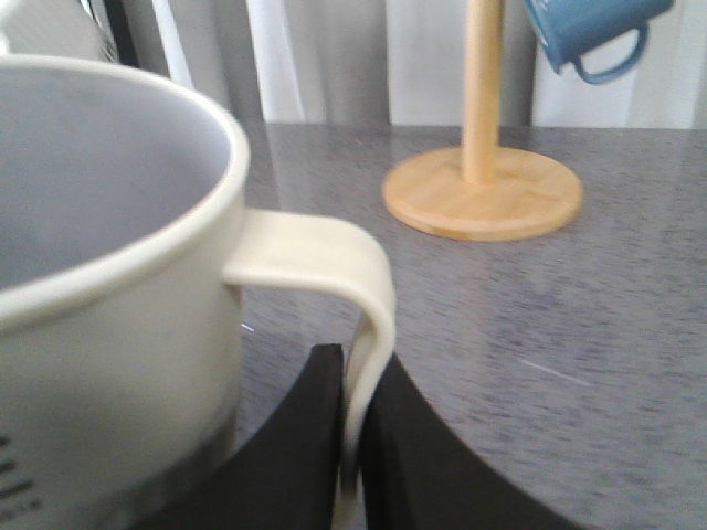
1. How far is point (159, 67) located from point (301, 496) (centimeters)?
They're about 59.8 centimeters apart.
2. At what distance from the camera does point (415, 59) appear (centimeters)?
Point (415, 59) sits about 49.1 centimeters away.
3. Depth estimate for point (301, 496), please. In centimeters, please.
Its depth is about 6.3 centimeters.
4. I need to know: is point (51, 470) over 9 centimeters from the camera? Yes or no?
No
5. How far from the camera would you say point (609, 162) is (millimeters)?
Approximately 407 millimeters.
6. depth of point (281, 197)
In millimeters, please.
Somewhere near 404 millimeters.
